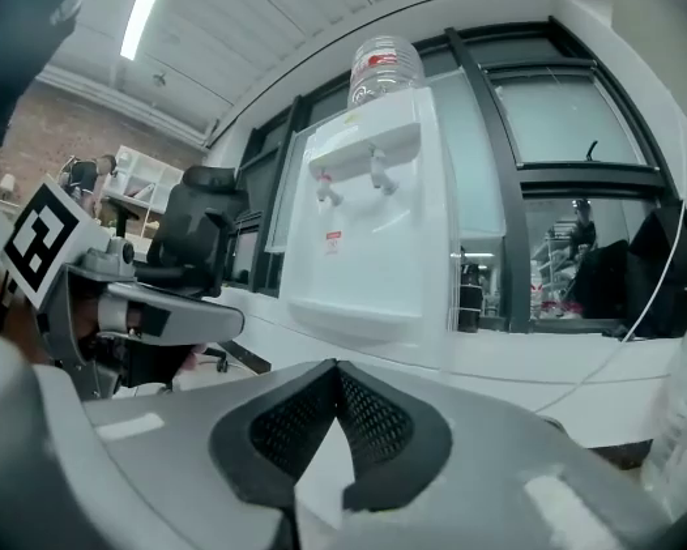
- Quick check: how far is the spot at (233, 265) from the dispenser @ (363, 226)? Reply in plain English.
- 212.1cm
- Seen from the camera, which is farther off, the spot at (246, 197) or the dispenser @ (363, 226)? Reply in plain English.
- It would be the spot at (246, 197).
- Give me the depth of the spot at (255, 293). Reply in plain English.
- Depth: 149.6cm.
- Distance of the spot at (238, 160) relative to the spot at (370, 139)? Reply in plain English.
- Best guess: 261.1cm.
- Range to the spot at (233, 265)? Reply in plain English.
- The spot at (233, 265) sits about 202.3cm away.
